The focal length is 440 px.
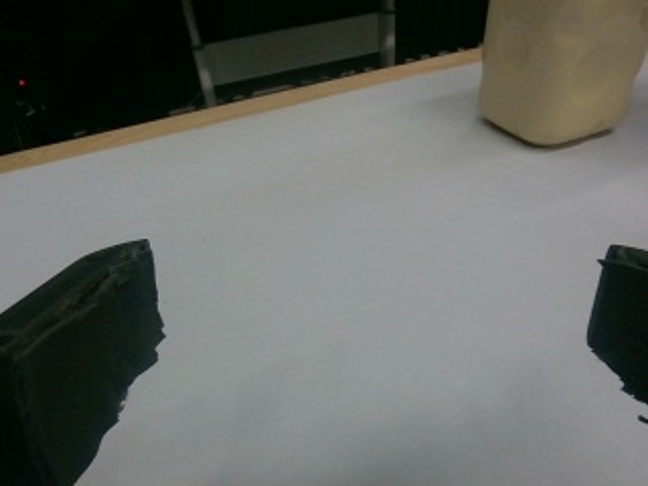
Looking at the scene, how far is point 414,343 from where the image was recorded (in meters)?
0.182

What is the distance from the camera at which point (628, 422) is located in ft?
0.488

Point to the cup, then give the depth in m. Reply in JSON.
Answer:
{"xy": [565, 65], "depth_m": 0.261}

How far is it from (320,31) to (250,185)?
156.6cm

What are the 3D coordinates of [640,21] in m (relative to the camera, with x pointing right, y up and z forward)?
(0.190, 0.133, 0.257)

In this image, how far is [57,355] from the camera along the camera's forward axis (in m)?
0.061

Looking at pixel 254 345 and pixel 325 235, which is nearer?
pixel 254 345

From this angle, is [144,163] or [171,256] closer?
[171,256]

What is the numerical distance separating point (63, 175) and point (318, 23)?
1531 mm

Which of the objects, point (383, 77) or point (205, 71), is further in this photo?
point (205, 71)

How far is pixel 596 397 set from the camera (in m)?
0.157

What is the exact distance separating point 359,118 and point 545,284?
22.1cm

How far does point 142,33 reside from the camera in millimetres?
1462

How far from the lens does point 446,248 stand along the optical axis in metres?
0.228

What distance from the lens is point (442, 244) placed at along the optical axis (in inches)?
9.07

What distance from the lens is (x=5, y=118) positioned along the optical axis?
3.721 feet

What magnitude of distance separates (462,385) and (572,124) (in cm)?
21.2

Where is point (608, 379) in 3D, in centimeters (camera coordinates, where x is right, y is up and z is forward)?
(10.7, -5.1, 16.2)
